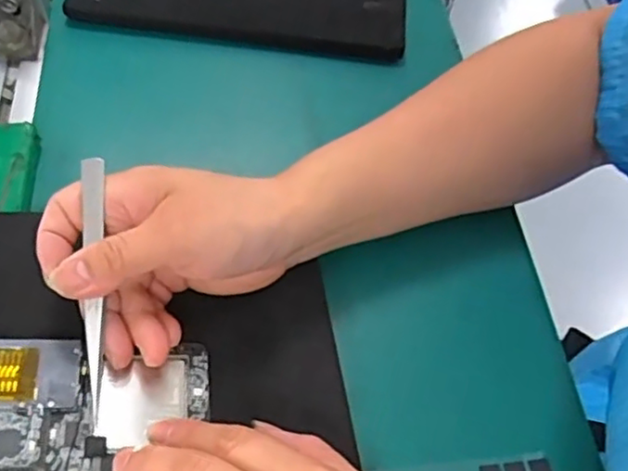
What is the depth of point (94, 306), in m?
0.29
